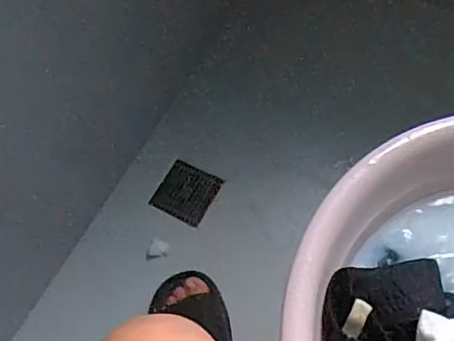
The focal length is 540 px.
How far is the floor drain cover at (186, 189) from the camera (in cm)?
92.2
